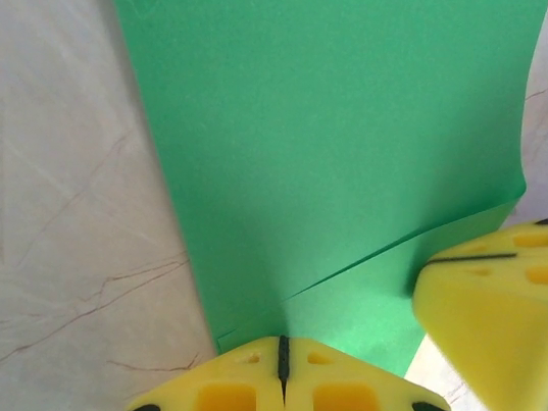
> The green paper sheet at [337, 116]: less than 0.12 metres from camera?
Yes.
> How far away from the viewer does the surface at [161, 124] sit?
0.064 metres.
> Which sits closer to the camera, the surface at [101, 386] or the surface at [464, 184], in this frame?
The surface at [101, 386].
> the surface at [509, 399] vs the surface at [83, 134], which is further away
The surface at [509, 399].
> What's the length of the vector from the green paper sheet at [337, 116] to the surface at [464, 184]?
0.047 metres.
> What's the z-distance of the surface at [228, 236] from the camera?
0.077 metres.
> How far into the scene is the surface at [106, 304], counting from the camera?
0.070 metres.
